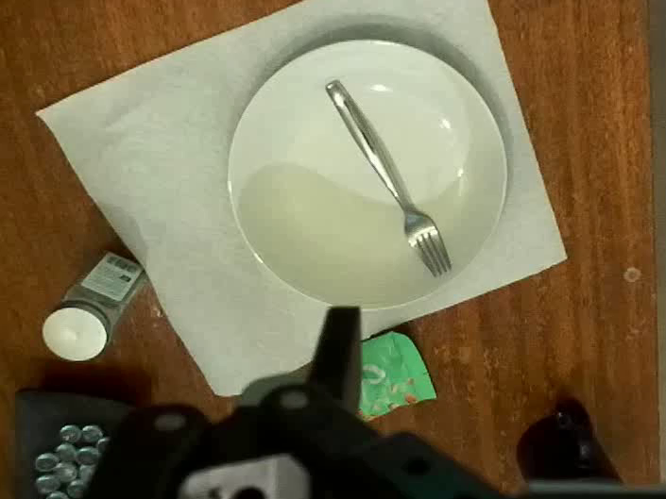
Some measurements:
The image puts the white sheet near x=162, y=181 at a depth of 570 mm.
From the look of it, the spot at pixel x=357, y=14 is 527 mm from the camera.
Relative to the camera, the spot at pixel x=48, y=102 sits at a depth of 557 mm.
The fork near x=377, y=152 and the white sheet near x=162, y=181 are 172 mm apart.
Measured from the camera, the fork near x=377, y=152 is 557 mm away.
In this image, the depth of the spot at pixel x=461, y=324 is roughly 621 mm.
